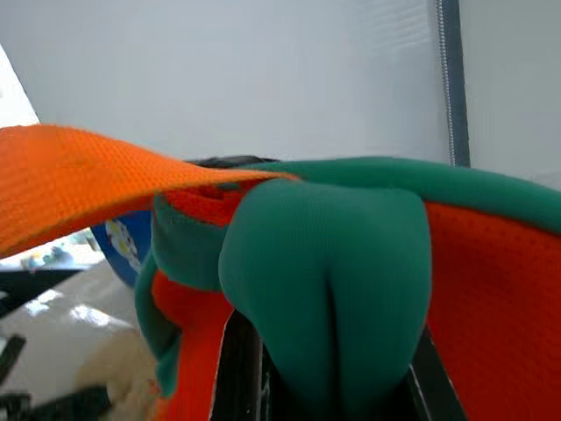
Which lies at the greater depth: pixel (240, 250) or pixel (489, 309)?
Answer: Pixel (489, 309)
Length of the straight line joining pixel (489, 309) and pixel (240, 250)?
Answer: 2.5 in
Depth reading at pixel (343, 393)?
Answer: 2.4 in
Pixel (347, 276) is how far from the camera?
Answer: 2.2 in
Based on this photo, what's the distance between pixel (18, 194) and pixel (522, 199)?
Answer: 3.9 in
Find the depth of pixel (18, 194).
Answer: 2.4 in
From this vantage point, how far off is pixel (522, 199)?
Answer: 2.8 in
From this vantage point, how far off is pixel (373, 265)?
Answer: 2.2 in
